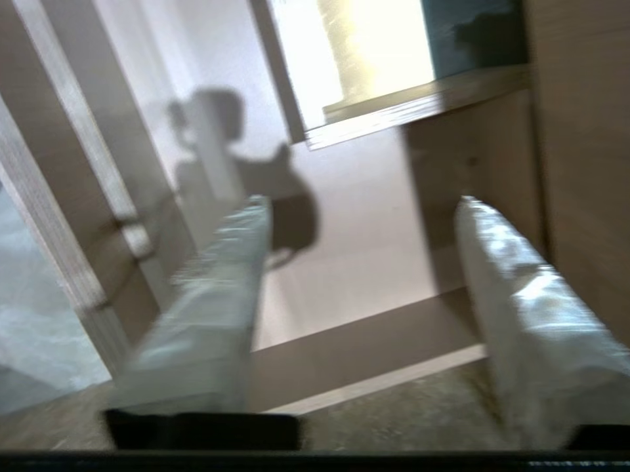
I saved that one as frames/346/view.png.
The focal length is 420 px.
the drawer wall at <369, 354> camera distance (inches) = 19.9
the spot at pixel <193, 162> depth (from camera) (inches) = 19.6
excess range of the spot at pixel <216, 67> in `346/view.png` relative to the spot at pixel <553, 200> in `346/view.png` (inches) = 5.0
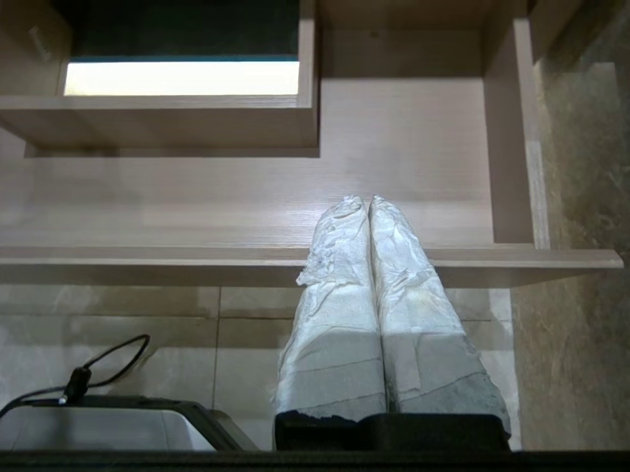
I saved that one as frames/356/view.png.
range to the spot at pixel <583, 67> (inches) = 22.5
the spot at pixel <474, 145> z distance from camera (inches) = 24.4
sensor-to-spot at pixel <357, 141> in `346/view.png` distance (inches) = 19.9
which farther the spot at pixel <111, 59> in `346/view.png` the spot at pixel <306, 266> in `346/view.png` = spot at pixel <306, 266> in `346/view.png`
